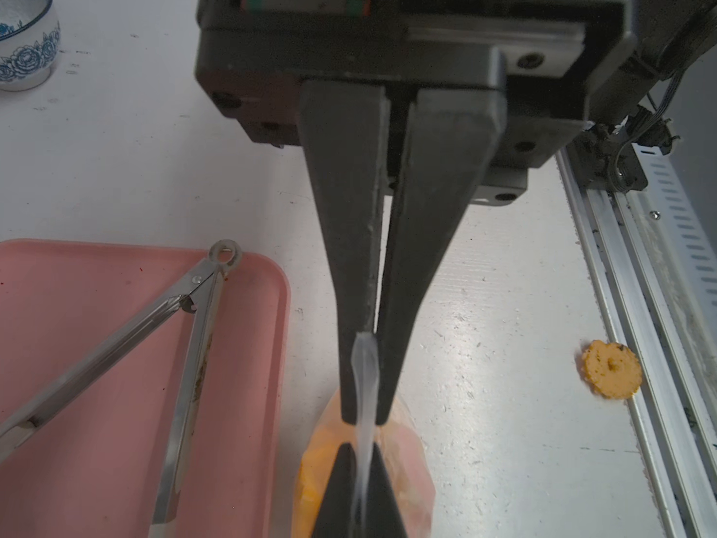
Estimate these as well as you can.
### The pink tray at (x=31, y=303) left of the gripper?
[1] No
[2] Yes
2

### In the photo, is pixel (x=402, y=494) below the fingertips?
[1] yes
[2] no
1

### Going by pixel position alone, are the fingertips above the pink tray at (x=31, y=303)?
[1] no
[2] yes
1

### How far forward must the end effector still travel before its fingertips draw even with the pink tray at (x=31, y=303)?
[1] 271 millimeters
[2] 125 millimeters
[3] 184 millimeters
2

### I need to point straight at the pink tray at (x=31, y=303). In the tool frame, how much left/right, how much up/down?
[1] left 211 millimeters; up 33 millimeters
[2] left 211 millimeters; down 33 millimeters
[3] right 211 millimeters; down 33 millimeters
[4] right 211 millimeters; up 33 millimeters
2

